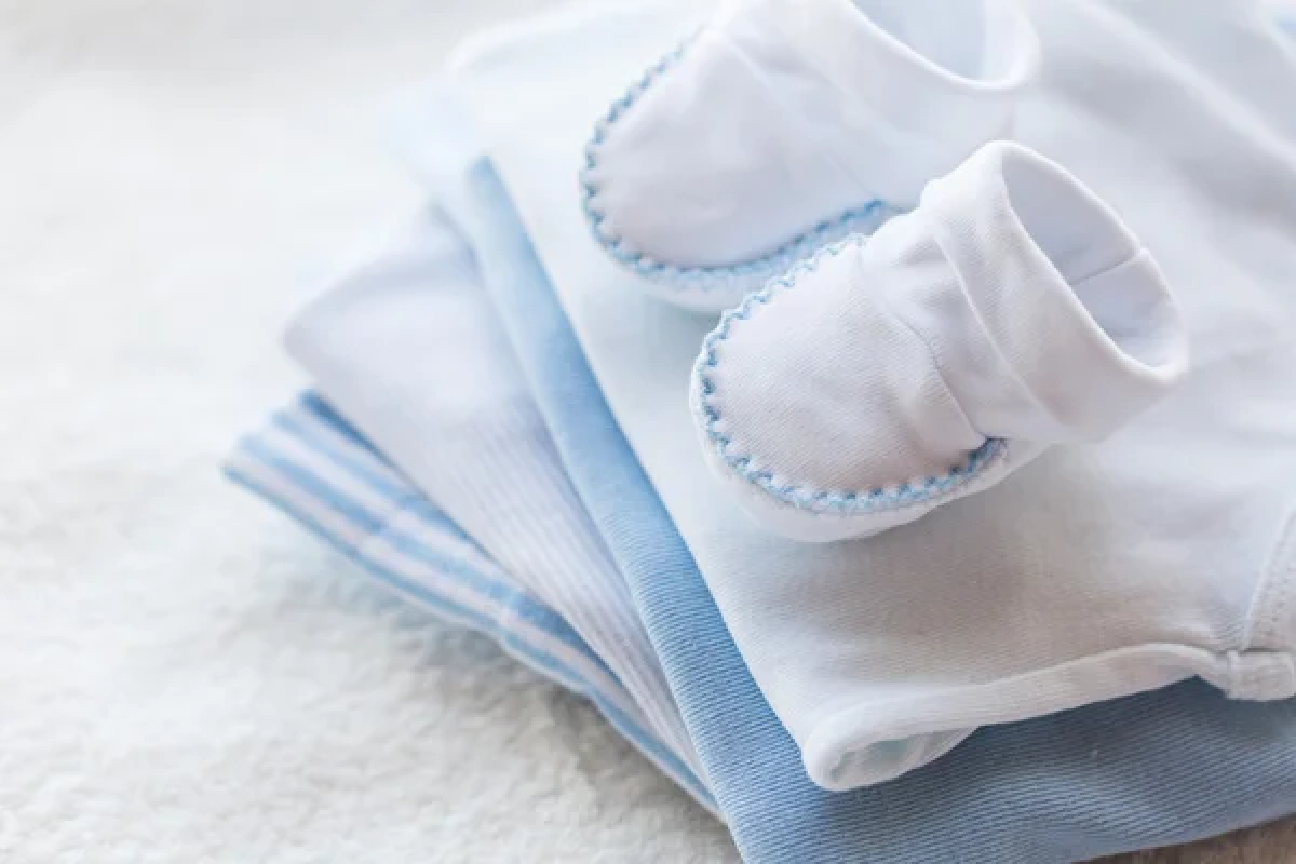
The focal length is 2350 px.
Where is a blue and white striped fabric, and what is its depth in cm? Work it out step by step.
Position in the image: (424, 558)
Edges: (260, 428), (713, 804)
Size in the image = sqrt((713 - 260)**2 + (804 - 428)**2) = 589 px
True size ~ 12.8 cm
Depth = focal length * true size / size in the image = 2350 * 12.8 / 589 = 51.1 cm
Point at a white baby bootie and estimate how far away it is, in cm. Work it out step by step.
Position in the image: (938, 351)
Edges: (709, 459), (1150, 255)
Size in the image = sqrt((1150 - 709)**2 + (459 - 255)**2) = 486 px
True size ~ 9.1 cm
Depth = focal length * true size / size in the image = 2350 * 9.1 / 486 = 44.0 cm
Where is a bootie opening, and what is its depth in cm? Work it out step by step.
Position in the image: (1098, 262)
Edges: (1011, 150), (1178, 370)
Size in the image = sqrt((1178 - 1011)**2 + (370 - 150)**2) = 276 px
True size ~ 5.2 cm
Depth = focal length * true size / size in the image = 2350 * 5.2 / 276 = 44.3 cm
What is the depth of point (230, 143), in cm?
62.2
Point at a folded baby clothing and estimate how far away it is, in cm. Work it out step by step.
Position in the image: (474, 439)
Edges: (361, 271), (694, 772)
Size in the image = sqrt((694 - 361)**2 + (772 - 271)**2) = 602 px
True size ~ 13.3 cm
Depth = focal length * true size / size in the image = 2350 * 13.3 / 602 = 51.9 cm
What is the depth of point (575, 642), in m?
0.488
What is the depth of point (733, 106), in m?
0.484
